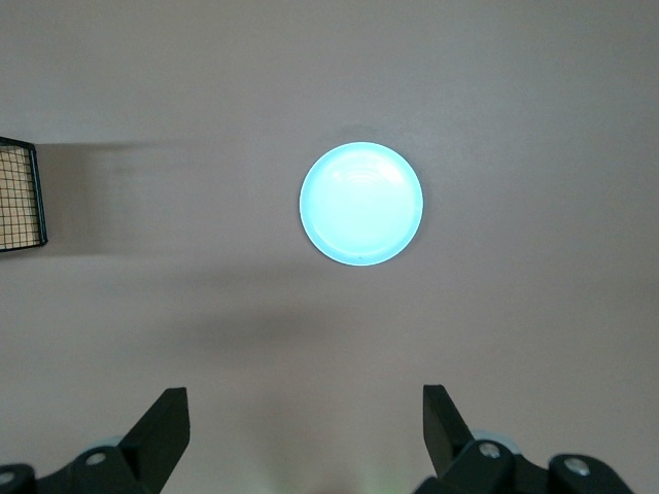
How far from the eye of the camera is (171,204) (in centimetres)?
62.3

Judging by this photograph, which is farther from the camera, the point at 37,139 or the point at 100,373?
the point at 100,373

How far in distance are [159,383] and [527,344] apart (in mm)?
610

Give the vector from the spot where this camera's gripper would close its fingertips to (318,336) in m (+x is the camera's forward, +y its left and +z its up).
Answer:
(0.482, 0.011, -0.082)

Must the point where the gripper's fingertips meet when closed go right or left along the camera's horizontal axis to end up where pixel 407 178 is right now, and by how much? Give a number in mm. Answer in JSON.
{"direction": "right", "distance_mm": 125}

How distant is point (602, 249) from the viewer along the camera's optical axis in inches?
24.27

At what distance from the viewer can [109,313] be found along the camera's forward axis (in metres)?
0.649

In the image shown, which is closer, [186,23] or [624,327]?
[186,23]

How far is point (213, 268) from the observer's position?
635 millimetres

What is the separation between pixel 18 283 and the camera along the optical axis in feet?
2.118

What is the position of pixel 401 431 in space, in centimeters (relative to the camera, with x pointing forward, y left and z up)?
(66.4, -11.5, -30.7)

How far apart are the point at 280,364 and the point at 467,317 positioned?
0.313m

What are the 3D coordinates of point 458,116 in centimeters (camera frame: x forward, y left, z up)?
(59.5, -19.0, 19.8)

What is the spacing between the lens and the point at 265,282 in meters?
0.636

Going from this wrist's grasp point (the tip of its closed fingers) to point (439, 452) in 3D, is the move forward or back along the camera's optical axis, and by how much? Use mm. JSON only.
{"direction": "back", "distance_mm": 37}

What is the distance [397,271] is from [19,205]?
58.6 centimetres

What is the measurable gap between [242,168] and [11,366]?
1.699ft

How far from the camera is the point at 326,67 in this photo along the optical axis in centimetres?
59.0

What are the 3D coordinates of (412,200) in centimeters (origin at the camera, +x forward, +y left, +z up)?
(61.0, -12.3, 7.4)

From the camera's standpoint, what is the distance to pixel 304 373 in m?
0.655

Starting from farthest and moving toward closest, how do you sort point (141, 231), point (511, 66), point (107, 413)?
point (107, 413) → point (141, 231) → point (511, 66)

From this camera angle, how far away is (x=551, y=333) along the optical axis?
2.087ft

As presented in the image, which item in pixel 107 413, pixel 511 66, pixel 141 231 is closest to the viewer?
pixel 511 66

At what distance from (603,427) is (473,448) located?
0.729 meters

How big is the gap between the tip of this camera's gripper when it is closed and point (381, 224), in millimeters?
472

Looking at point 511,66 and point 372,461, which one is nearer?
point 511,66

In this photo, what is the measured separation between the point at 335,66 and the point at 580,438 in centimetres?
72.1
